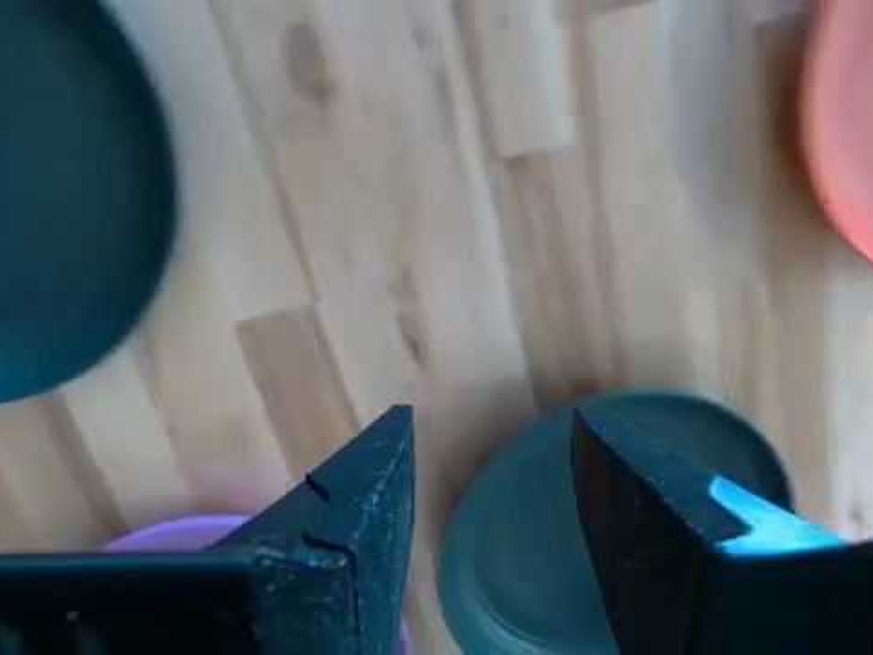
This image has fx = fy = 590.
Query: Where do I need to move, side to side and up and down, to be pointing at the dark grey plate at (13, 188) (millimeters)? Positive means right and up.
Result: -192, +24
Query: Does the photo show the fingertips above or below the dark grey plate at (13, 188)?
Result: below
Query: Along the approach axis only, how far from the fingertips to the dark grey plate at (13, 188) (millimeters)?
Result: 156
